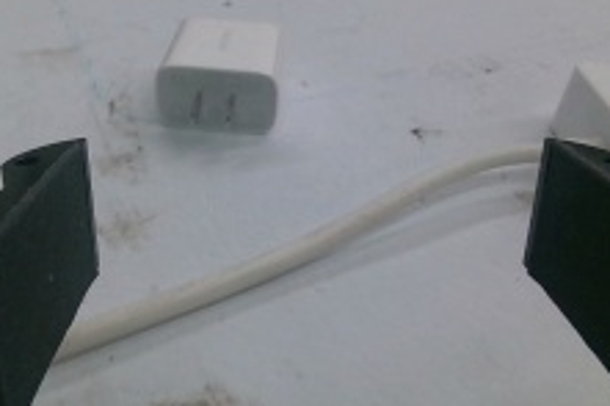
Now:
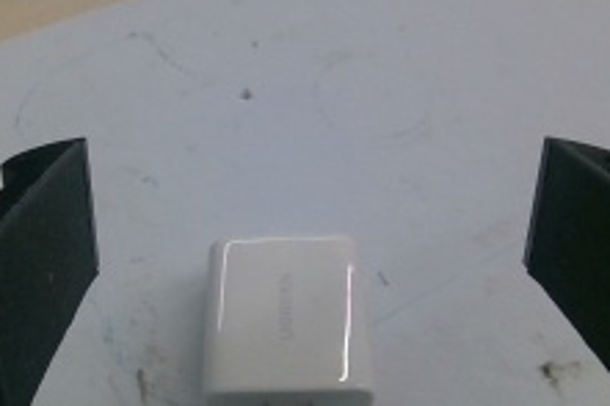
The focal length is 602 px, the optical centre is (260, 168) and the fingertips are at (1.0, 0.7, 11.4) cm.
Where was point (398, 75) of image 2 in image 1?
[343, 6]
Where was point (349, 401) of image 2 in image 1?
[260, 102]
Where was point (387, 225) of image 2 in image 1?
[315, 62]
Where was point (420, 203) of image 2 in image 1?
[343, 56]
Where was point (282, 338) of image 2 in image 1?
[220, 49]
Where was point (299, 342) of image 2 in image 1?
[231, 52]
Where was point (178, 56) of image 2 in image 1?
out of view
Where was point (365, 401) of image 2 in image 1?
[272, 105]
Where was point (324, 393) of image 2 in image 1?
[244, 76]
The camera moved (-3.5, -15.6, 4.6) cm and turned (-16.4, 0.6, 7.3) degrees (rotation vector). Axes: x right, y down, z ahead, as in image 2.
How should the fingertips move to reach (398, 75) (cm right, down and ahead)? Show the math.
In image 1: (343, 6)
Lens distortion: small
Corrected for the turn = (343, 6) rotated by (16.4, -0.6, -7.3) degrees = (311, -210)
Shift in y = -210 - 75 = -285 px
Pixels from centre = -210 - 168 = -378 px
Depth = (focal length · move down - pixels from centre · move ahead) / shift = (602 · (-15.6) - (-378) · 4.6) / (-285) = (-9391.2 - (-1738.8)) / (-285) = -7652.4 / (-285) = 26.9 cm
Right of the camera = (x - centre x) · depth / focal length = (398 - 260) · 26.9 / 602 = 6.2 cm
Down from the camera = (y - centre y) · depth / focal length = (75 - 168) · 26.9 / 602 = -4.2 cm
Offset = (right, down, depth) - fingertips = (6.2, -4.2, 26.9) - (1.0, 0.7, 11.4) = (5.2, -4.9, 15.5) cm
Between the fingers? no
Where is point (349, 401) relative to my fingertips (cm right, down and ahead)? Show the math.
In image 1: (260, 102)
Lens distortion: small
Corrected for the turn = (260, 102) rotated by (16.4, -0.6, -7.3) degrees = (233, -82)
Shift in y = -82 - 401 = -483 px
Pixels from centre = -82 - 168 = -250 px
Depth = (focal length · move down - pixels from centre · move ahead) / shift = (602 · (-15.6) - (-250) · 4.6) / (-483) = (-9391.2 - (-1150)) / (-483) = -8241.2 / (-483) = 17.1 cm
Right of the camera = (x - centre x) · depth / focal length = (349 - 260) · 17.1 / 602 = 2.5 cm
Down from the camera = (y - centre y) · depth / focal length = (401 - 168) · 17.1 / 602 = 6.6 cm
Offset = (right, down, depth) - fingertips = (2.5, 6.6, 17.1) - (1.0, 0.7, 11.4) = (1.5, 5.9, 5.7) cm
Between the fingers? no
